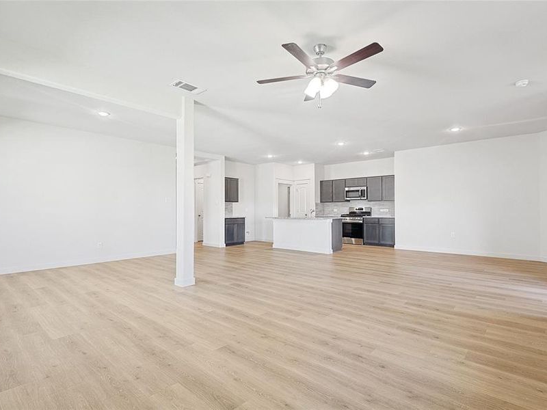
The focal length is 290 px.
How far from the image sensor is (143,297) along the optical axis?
12.2 ft

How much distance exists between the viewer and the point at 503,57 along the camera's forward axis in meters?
3.06

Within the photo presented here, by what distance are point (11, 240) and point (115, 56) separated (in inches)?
168

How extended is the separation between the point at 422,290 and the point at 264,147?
16.8ft

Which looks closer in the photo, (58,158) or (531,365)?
(531,365)

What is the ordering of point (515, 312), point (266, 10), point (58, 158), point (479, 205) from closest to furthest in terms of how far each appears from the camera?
point (266, 10)
point (515, 312)
point (58, 158)
point (479, 205)

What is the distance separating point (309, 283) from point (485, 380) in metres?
2.65

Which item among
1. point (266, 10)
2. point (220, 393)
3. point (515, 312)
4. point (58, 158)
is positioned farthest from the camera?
point (58, 158)

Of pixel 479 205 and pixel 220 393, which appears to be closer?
pixel 220 393

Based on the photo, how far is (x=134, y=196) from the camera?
681 centimetres

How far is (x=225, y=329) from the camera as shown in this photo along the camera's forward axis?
2.72m

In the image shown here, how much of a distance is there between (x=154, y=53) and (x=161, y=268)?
3.86 meters

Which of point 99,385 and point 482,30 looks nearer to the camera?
point 99,385

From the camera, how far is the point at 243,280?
4.59 meters

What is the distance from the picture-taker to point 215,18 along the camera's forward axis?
2.46 meters

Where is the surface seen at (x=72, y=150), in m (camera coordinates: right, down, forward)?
(-4.05, -1.10, 5.92)

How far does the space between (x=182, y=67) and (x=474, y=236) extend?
7146mm

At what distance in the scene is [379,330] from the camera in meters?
2.67

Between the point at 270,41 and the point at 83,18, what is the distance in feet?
5.32

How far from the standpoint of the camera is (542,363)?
2.08m

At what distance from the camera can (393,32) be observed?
8.65ft

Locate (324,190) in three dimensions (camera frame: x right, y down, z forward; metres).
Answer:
(1.82, -0.50, 10.38)

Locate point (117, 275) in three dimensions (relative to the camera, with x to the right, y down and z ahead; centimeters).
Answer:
(-266, 120, 499)
